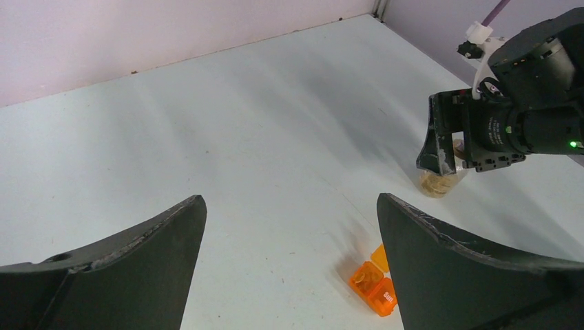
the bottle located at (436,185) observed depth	445 millimetres
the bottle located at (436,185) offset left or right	right 217 millimetres
